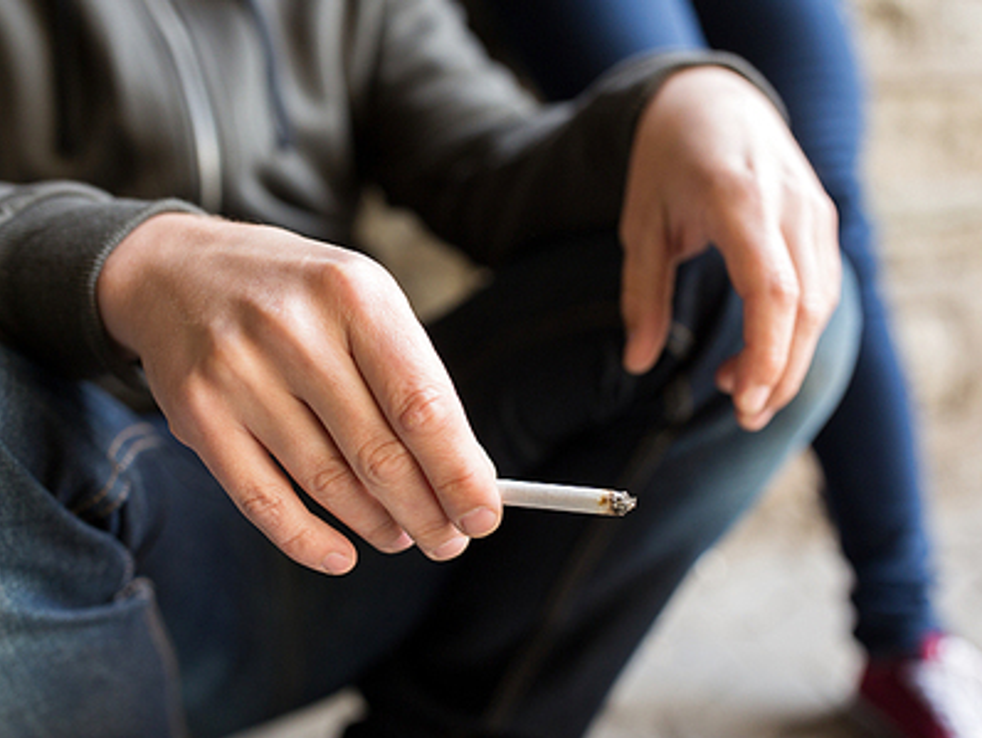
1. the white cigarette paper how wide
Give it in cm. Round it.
about 1 centimetre
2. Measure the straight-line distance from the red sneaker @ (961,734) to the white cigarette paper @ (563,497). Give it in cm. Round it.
about 57 centimetres
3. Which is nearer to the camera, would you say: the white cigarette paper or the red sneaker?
the white cigarette paper
